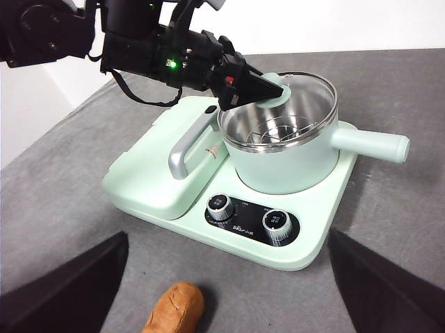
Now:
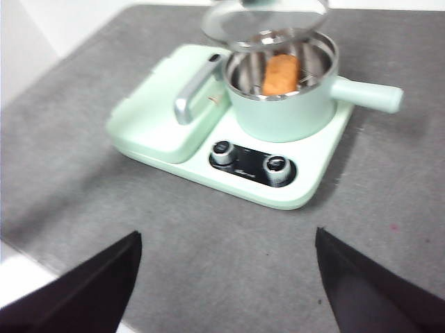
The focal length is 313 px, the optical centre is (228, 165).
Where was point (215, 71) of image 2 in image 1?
[213, 121]
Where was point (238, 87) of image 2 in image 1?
[234, 137]
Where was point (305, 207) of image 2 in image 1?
[311, 266]
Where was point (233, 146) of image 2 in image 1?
[231, 200]
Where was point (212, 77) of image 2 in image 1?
[209, 128]
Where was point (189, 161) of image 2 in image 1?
[185, 217]
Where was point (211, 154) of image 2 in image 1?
[207, 209]
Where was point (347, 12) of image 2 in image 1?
[347, 55]
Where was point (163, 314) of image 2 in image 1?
out of view
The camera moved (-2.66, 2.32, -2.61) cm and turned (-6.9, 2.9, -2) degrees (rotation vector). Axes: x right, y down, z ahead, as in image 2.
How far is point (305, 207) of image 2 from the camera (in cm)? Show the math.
Same point in image 1: (311, 266)
Lens distortion: small
With the camera's turn undone = (311, 266) rotated by (6.9, -2.9, 2) degrees = (289, 227)
Disparity in y = 227 − 207 = 20 px
Pixels from centre = 227 − 165 = 62 px
Depth = (focal length × move down − pixels from centre × move ahead) / disparity = (313 × 2.32 − 62 × (-2.61)) / 20 = (726.16 − (-161.82)) / 20 = 887.98 / 20 = 44.4 cm
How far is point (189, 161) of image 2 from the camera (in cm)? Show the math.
Same point in image 1: (185, 217)
Lens distortion: small
With the camera's turn undone = (185, 217) rotated by (6.9, -2.9, 2) degrees = (168, 177)
Disparity in x = 168 − 189 = -21 px
Pixels from centre = 168 − 228 = -60 px
Depth = (focal length × move right − pixels from centre × move ahead) / disparity = (313 × (-2.66) − (-60) × (-2.61)) / (-21) = (-832.58 − 156.6) / (-21) = -989.18 / (-21) = 47.1 cm
